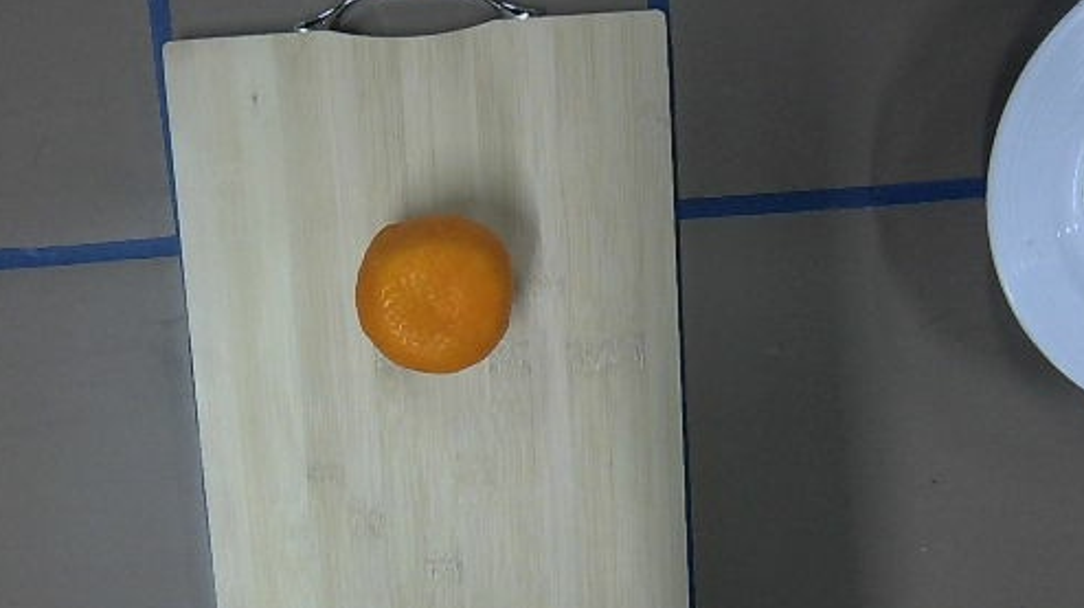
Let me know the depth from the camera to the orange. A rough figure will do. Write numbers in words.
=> forty-three centimetres
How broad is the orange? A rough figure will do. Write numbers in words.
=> seven centimetres
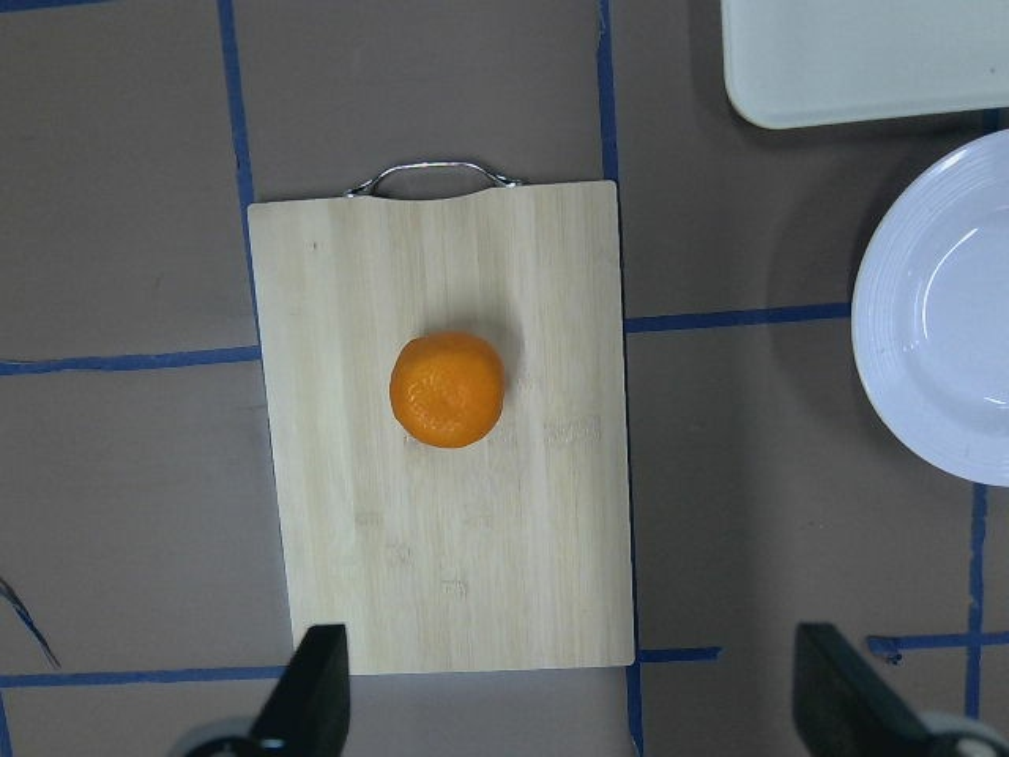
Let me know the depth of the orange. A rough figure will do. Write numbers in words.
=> forty-two centimetres
